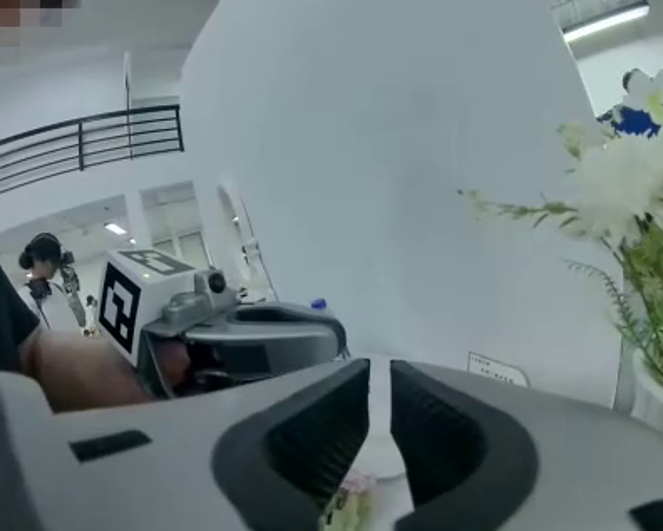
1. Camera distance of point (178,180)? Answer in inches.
134.1 in
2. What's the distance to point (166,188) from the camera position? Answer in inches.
134.1 in
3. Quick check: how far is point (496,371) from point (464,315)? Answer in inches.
5.5 in
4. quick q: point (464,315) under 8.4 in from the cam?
no
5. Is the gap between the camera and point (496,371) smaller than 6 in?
no
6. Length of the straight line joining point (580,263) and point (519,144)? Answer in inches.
7.8 in
